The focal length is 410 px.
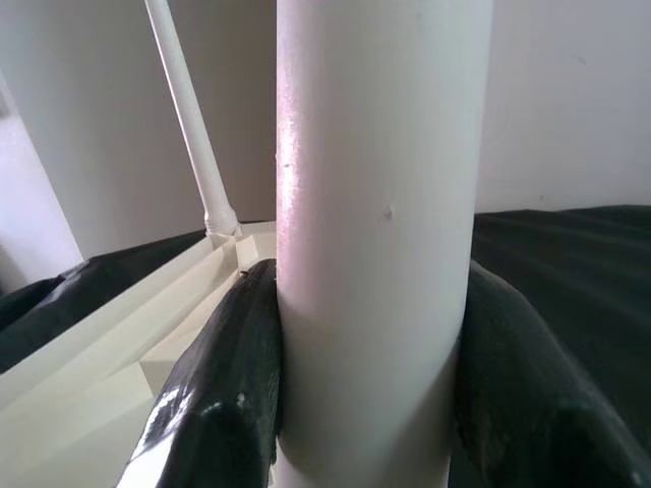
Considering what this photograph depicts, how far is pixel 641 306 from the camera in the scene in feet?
0.976

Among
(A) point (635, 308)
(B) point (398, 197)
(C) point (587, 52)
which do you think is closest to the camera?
(B) point (398, 197)

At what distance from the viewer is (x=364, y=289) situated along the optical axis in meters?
0.063

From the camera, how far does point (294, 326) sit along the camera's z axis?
69 mm

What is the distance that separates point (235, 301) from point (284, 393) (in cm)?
1.9

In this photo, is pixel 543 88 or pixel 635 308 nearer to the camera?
pixel 635 308

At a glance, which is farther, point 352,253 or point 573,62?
point 573,62

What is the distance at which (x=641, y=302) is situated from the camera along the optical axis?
0.303 meters

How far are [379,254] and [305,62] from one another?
0.031 meters

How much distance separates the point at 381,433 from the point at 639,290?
1.139 ft

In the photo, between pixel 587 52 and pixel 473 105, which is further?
pixel 587 52

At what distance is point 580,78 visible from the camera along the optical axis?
0.460 meters

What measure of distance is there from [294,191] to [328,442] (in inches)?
1.70

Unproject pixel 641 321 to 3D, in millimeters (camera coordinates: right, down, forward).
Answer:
(221, 58, 281)

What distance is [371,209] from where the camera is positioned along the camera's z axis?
0.061 m

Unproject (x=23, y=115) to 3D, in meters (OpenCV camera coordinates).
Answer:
(-0.718, -0.296, 0.979)

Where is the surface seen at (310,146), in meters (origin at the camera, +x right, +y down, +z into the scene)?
(-0.002, -0.014, 0.064)

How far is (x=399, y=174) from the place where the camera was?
60mm

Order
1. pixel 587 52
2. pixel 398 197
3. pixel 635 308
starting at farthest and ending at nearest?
pixel 587 52
pixel 635 308
pixel 398 197

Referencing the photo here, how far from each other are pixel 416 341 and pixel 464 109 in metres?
0.037

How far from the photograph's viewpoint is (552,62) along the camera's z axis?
46.9cm

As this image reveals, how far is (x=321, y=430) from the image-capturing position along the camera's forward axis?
7.0 cm
